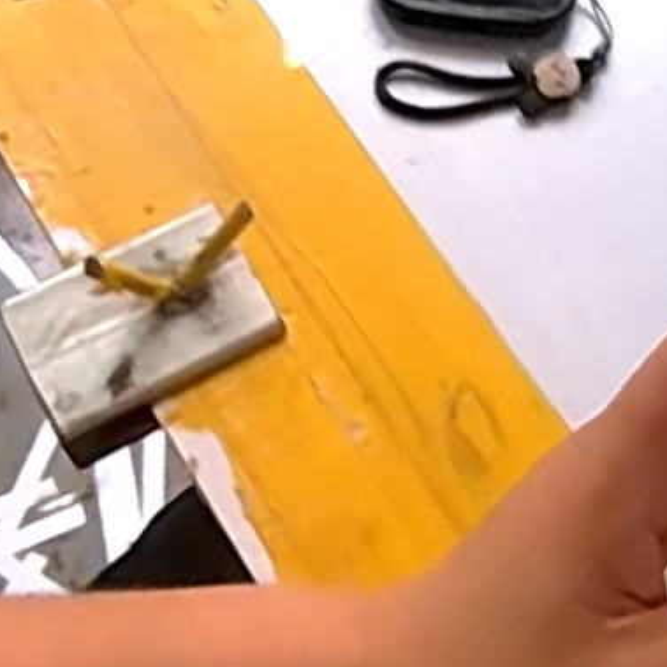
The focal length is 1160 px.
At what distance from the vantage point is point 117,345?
0.401 meters

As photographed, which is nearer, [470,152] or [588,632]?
[588,632]

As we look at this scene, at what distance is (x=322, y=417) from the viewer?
0.395 m

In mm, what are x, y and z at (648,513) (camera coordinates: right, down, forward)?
(67, 38, 245)

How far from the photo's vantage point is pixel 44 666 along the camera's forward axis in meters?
0.284

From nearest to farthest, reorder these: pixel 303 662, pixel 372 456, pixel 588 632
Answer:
1. pixel 588 632
2. pixel 303 662
3. pixel 372 456

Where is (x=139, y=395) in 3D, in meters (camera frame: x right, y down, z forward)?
(-0.063, 0.020, 0.395)

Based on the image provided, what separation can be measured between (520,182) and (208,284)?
121 millimetres

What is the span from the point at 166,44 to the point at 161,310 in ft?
0.381

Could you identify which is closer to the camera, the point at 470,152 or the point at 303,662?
the point at 303,662

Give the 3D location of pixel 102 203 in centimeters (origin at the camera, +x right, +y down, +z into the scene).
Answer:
(-8.2, -4.7, 42.6)

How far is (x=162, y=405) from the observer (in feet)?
1.302

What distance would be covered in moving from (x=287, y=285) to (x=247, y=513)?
0.079 meters

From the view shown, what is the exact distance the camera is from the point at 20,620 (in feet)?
0.985

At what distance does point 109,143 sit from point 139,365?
0.305 feet

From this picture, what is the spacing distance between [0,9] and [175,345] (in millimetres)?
163

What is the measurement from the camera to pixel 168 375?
1.303 feet

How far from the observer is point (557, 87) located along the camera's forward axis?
43.3 cm

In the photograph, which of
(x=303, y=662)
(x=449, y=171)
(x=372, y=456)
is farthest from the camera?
(x=449, y=171)

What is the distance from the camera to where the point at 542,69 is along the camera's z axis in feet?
1.422

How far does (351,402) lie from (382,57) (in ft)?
0.460

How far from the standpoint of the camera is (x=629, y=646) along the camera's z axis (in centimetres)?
24.2
